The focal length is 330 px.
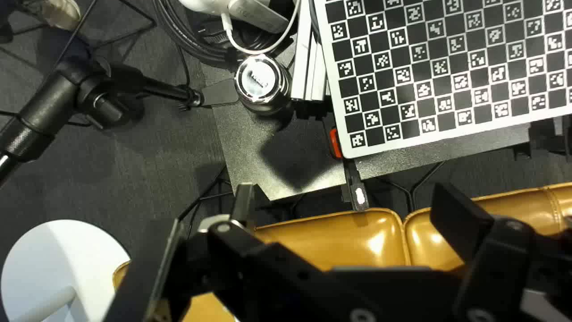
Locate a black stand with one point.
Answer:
(89,96)

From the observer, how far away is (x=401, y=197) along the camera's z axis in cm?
122.4

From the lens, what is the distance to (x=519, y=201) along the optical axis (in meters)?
0.482

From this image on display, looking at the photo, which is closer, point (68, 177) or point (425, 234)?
point (425, 234)

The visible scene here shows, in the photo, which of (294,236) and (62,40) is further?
(62,40)

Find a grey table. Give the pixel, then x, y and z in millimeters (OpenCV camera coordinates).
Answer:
(286, 174), at (1, 20, 479)

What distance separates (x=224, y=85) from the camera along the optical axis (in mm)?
489

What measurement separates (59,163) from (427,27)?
4.928 feet

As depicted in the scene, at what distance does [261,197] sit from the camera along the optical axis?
487mm

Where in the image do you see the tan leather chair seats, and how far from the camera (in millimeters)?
[330, 243], 488 millimeters

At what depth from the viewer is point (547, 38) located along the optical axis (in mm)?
369

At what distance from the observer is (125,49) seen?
4.441 ft

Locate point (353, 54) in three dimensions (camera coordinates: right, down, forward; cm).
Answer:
(8.1, -12.6, 38.8)

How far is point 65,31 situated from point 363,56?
1.494 metres

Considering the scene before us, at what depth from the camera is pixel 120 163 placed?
4.462ft

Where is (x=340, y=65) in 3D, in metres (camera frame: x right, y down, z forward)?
(0.066, -0.115, 0.391)

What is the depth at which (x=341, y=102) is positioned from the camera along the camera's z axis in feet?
1.303

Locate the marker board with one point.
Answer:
(438, 67)

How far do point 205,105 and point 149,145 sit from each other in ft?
3.146

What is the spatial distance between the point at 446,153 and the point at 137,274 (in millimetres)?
464

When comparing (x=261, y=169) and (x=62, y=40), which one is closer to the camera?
(x=261, y=169)
